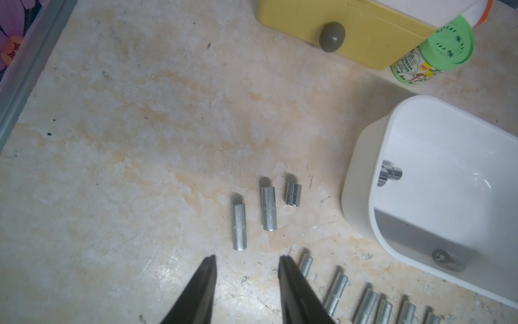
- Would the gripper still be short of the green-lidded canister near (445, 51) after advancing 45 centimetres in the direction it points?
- No.
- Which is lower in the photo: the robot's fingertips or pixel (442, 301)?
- Pixel (442, 301).
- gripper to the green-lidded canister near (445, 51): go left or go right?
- Right.
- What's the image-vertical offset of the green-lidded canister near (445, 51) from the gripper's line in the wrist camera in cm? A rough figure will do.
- 10 centimetres up.
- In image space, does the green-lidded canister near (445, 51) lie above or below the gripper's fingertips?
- Above.
